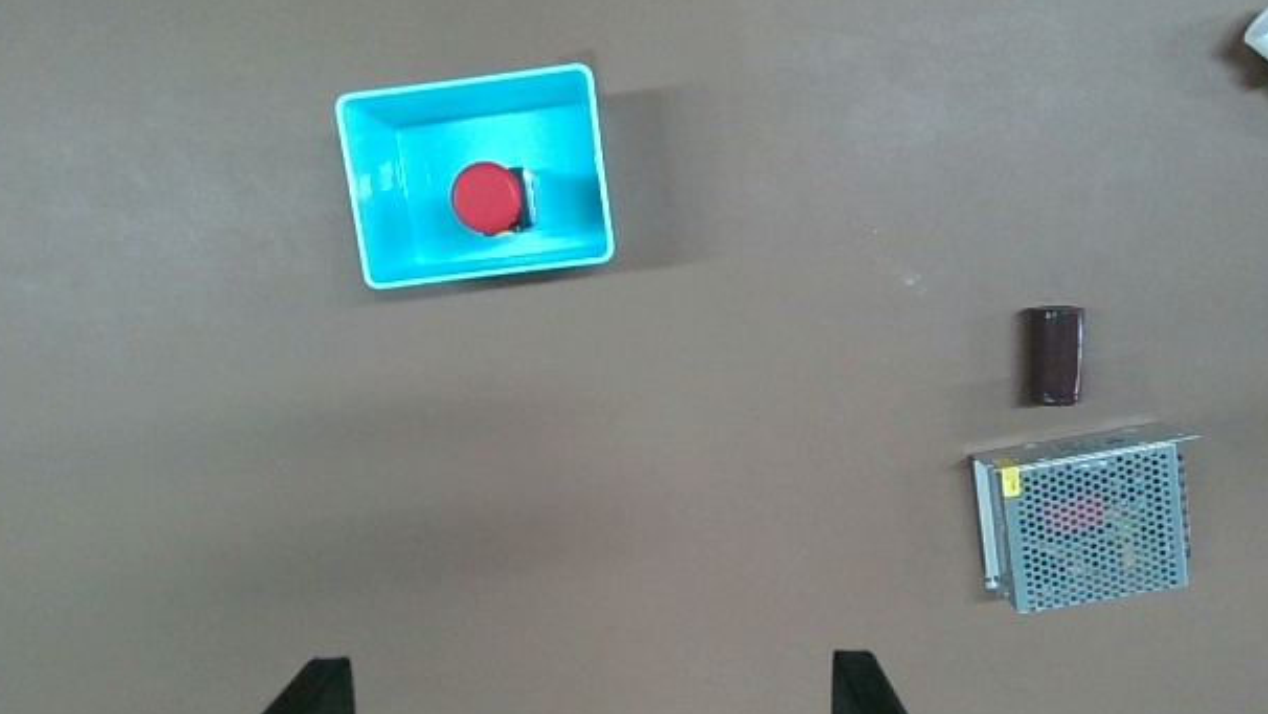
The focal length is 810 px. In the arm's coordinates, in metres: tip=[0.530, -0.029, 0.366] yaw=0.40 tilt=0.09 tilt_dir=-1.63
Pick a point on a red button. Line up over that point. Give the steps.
Red button: at (484, 197)
Where the gripper would land: (657, 363)
Offset right in the picture ≈ -0.091 m
Offset up in the picture ≈ 0.107 m
Picture right, in the arm's axes = (cos(yaw), sin(yaw)) = (cos(0.40), sin(0.40)) = (0.921, 0.389)
Picture up, in the arm's axes = (-sin(yaw), cos(yaw)) = (-0.389, 0.921)
Move = offset right · picture right + offset up · picture up = -0.091 · (0.921, 0.389) + 0.107 · (-0.389, 0.921) = (-0.125, 0.063) m
New position = tip + move = (0.530, -0.029) + (-0.125, 0.063) = (0.405, 0.034) m
Distance to move = √((-0.125)² + 0.063²) = 0.140 m
Lined up before the move (within 0.02 m)? 0.140 ≥ 0.02, so no
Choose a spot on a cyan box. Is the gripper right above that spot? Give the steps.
Cyan box: at (476, 82)
Where the gripper would land: (657, 363)
Offset right in the picture ≈ -0.094 m
Offset up in the picture ≈ 0.168 m
Picture right, in the arm's axes = (cos(yaw), sin(yaw)) = (cos(0.40), sin(0.40)) = (0.921, 0.389)
Picture up, in the arm's axes = (-sin(yaw), cos(yaw)) = (-0.389, 0.921)
Move = offset right · picture right + offset up · picture up = -0.094 · (0.921, 0.389) + 0.168 · (-0.389, 0.921) = (-0.152, 0.118) m
New position = tip + move = (0.530, -0.029) + (-0.152, 0.118) = (0.378, 0.089) m
Distance to move = √((-0.152)² + 0.118²) = 0.192 m
Lined up (within 0.02 m)? 0.192 ≥ 0.02, so no
